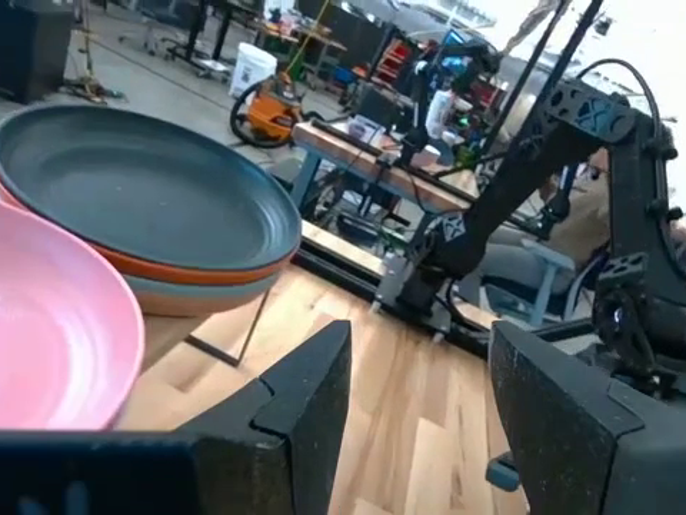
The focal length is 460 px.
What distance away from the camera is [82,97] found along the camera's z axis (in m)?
3.406

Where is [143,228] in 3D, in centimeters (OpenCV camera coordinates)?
(-13.4, -2.0, 32.5)

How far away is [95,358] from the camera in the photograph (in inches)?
8.76

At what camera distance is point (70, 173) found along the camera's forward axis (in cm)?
32.6

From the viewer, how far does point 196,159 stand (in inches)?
15.58

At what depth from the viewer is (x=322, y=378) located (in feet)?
0.243

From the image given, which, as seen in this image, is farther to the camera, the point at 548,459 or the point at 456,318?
the point at 456,318

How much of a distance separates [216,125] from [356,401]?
3.966 m

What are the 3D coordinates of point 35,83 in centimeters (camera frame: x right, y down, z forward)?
(-193.8, -109.8, 309.4)

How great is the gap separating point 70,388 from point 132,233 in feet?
0.394

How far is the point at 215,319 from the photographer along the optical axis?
0.549m

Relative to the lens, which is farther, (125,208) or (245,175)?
(245,175)

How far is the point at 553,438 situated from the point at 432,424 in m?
0.490

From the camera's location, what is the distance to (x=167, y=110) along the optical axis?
3.887m

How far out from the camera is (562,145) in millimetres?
506

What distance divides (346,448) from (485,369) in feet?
1.019

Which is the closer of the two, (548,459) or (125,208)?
(548,459)

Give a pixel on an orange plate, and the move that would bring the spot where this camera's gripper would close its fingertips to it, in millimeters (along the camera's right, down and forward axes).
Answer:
[210, 276], offset (-97, -9, 172)
